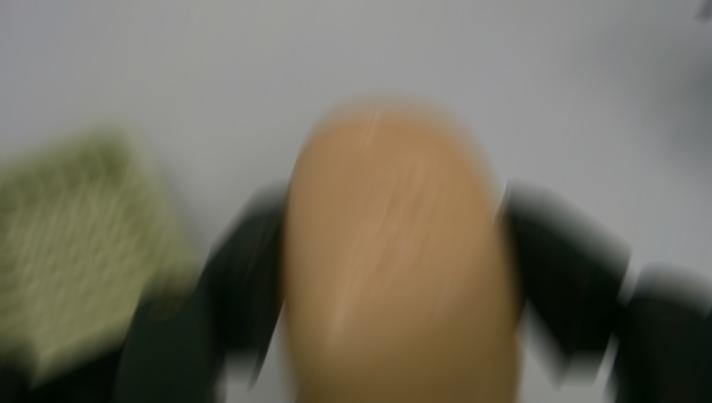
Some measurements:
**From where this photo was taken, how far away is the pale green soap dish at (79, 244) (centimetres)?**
16.0 centimetres

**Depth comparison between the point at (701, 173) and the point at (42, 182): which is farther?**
the point at (701, 173)

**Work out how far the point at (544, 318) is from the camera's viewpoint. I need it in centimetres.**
7.7 centimetres

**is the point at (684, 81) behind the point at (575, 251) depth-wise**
yes

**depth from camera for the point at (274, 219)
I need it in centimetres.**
8.7 centimetres

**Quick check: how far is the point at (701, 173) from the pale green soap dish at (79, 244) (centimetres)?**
35.0 centimetres

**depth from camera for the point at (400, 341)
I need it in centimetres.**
6.9 centimetres

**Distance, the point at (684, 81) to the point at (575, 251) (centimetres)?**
31.0 centimetres

